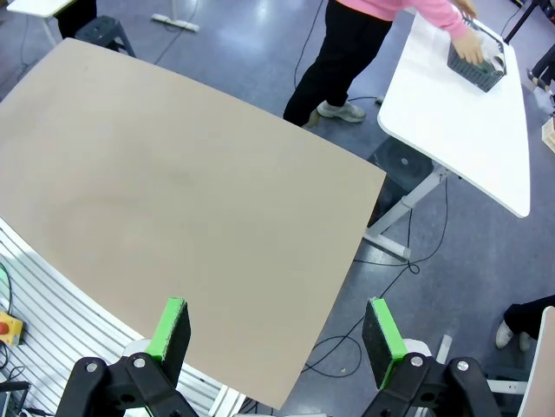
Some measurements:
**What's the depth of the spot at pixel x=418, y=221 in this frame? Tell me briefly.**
Looks like 173.7 cm.

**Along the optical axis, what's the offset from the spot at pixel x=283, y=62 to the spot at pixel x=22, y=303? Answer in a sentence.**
I'd say -144.4 cm.

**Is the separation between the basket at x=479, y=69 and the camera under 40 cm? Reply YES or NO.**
NO

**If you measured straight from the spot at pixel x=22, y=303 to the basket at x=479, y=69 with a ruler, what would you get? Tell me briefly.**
About 168.2 cm apart.

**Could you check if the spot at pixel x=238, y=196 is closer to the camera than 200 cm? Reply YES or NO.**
YES

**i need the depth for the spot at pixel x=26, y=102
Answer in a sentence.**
The camera is 71.5 cm from the spot at pixel x=26, y=102.

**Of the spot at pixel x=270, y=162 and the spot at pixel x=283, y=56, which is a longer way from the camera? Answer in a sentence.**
The spot at pixel x=283, y=56 is the farther one.

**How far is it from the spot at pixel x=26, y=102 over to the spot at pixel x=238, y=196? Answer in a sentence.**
I get 78.1 cm.

